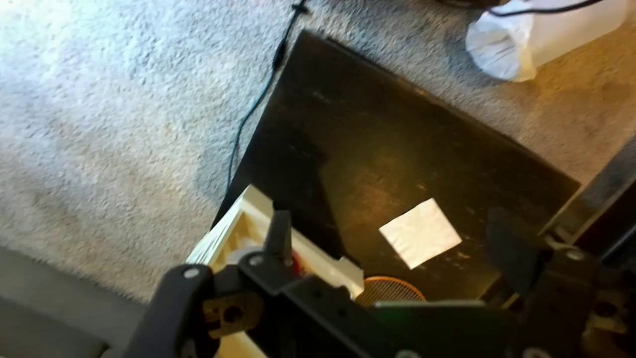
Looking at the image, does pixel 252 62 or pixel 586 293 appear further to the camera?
pixel 252 62

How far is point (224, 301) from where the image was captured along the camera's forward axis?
0.111 meters

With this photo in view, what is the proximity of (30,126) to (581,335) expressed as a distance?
3.159 ft

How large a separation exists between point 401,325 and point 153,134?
2.482 ft

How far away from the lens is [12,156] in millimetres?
794

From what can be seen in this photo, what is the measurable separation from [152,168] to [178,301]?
750 mm

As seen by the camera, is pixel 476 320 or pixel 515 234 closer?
pixel 476 320

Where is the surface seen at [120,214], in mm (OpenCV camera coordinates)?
(-453, 75, 826)

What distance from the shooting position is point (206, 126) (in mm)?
721

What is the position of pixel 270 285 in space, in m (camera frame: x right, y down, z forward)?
(-0.014, 0.029, 0.102)

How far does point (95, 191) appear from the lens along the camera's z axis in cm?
80.9

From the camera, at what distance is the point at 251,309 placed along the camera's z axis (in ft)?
0.381

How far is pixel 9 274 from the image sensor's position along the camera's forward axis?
1.206 metres

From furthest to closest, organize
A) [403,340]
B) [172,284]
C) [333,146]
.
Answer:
[333,146]
[172,284]
[403,340]

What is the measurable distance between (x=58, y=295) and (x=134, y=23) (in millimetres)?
1112

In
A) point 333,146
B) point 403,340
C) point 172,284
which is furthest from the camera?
point 333,146

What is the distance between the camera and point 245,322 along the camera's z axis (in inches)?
4.55

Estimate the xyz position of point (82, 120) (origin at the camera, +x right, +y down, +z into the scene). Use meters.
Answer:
(-0.486, -0.125, 0.745)

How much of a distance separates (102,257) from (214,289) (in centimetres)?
95.8

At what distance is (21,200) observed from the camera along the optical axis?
2.759 feet

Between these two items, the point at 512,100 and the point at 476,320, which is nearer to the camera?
the point at 476,320

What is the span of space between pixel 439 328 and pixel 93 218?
933 mm

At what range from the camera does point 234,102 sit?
695 millimetres
